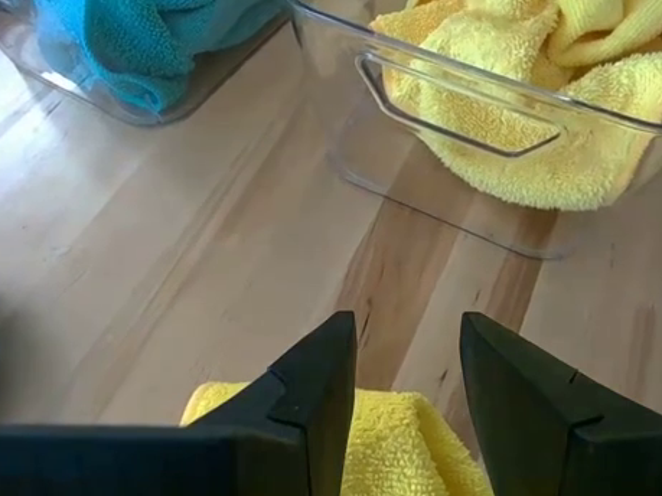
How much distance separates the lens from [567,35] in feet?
0.69

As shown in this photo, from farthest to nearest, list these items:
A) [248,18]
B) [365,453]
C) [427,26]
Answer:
[248,18] > [427,26] > [365,453]

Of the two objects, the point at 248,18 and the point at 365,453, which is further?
the point at 248,18

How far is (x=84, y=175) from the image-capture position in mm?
268

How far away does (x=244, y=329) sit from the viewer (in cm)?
21.6

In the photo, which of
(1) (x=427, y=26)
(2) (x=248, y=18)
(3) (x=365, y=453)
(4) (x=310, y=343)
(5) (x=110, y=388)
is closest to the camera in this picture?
(4) (x=310, y=343)

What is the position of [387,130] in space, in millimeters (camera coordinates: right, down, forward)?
(33, -67, 268)

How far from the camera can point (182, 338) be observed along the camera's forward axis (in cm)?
21.6

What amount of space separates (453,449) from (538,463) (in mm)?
86

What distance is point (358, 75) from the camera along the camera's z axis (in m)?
0.18

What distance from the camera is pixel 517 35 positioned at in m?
0.21

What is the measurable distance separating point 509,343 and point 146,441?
0.217 feet

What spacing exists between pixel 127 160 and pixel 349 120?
4.99 inches

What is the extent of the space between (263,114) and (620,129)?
0.20 meters

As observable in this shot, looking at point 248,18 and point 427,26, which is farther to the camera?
point 248,18

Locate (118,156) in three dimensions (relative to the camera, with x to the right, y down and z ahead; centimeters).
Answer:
(-11.8, -5.1, 27.3)

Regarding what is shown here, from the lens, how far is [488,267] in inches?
8.74

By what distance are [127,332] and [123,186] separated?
85mm

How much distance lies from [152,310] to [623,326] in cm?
21.8

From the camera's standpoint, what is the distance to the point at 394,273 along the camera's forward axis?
0.22 metres

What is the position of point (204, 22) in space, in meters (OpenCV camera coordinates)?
(-0.070, -0.126, 0.268)

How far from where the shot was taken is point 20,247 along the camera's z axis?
0.25 meters

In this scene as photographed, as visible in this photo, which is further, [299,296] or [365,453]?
[299,296]
